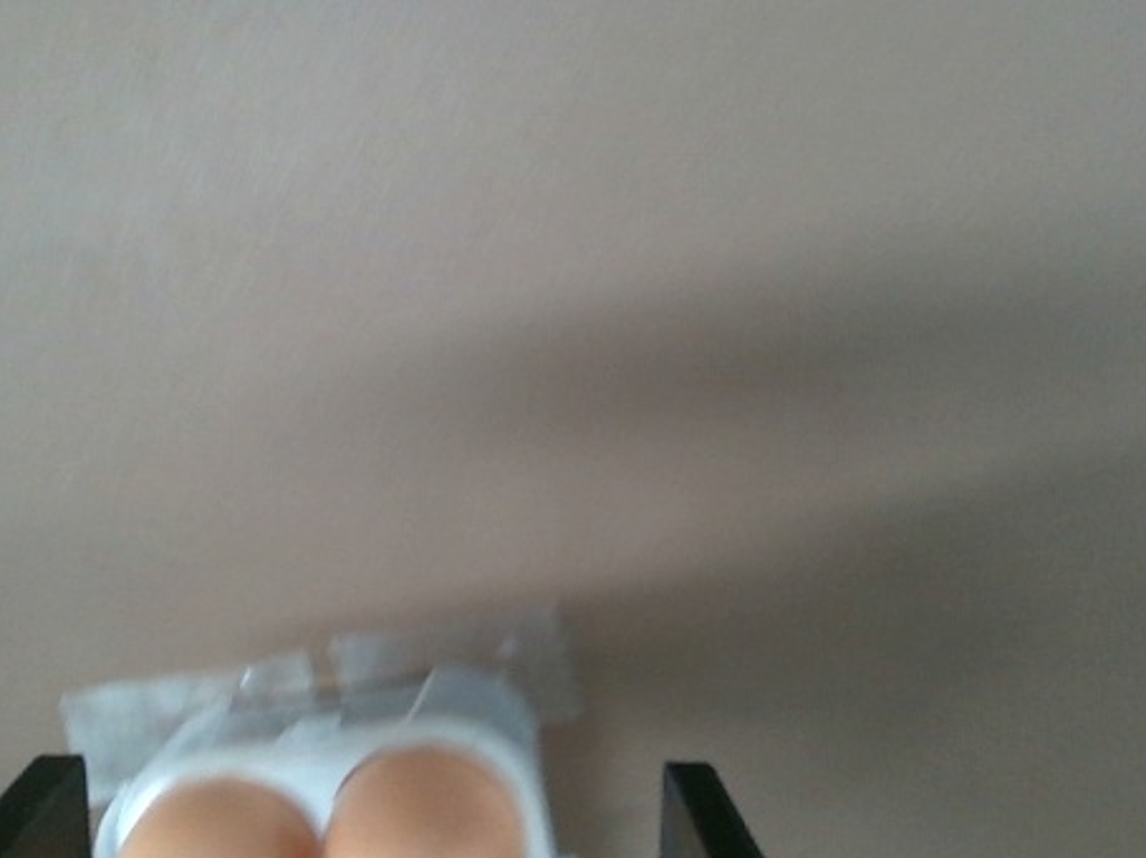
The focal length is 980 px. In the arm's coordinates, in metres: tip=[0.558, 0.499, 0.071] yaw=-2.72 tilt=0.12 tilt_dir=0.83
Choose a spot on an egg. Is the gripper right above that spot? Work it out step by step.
Egg: pixel (427, 834)
Where the gripper would land: (436, 621)
Error right in the image ≈ 0.005 m
Error up in the image ≈ -0.024 m
Image right, in the arm's axes = (cos(yaw), sin(yaw)) = (cos(-2.72), sin(-2.72)) = (-0.912, -0.409)
Image up, in the arm's axes = (-sin(yaw), cos(yaw)) = (0.409, -0.912)
Move = error right × image right + error up × image up = 0.005 × (-0.912, -0.409) + (-0.024) × (0.409, -0.912) = (-0.014, 0.020) m
Goal = tip + move = (0.558, 0.499) + (-0.014, 0.020) = (0.544, 0.519) m
Length of the move = √((-0.014)² + 0.020²) = 0.024 m
Lined up (within 0.02 m)? 0.024 ≥ 0.02, so no
